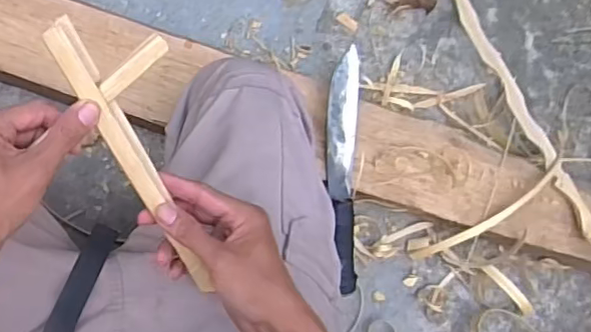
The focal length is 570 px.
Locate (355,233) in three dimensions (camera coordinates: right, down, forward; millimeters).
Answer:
(73, 93, 812)

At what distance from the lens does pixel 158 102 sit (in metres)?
0.70

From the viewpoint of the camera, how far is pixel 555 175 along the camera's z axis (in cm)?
85.4

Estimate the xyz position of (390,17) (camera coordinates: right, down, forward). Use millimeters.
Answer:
(121, -205, 859)

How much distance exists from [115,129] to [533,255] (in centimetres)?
68.2

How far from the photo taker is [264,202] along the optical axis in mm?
532

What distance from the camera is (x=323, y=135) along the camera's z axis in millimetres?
752

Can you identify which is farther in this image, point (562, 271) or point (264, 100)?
point (562, 271)

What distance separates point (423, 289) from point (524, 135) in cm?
26.4

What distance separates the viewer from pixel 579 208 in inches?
33.55

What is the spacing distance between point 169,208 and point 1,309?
161 millimetres

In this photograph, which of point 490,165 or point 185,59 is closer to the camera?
point 185,59

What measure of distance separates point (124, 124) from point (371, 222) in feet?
1.57

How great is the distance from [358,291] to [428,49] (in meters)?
0.35

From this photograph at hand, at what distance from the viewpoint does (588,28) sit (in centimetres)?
96.8

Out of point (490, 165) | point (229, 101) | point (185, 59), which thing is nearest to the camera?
point (229, 101)

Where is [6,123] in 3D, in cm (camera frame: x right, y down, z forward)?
(-20.0, -3.1, 36.6)

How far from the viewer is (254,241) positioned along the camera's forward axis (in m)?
0.43

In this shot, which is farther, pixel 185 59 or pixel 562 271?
pixel 562 271

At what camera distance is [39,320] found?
1.402ft

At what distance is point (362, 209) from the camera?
82.1cm

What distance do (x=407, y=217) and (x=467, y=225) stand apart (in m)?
0.07

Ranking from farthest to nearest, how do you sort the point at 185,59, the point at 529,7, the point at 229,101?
1. the point at 529,7
2. the point at 185,59
3. the point at 229,101
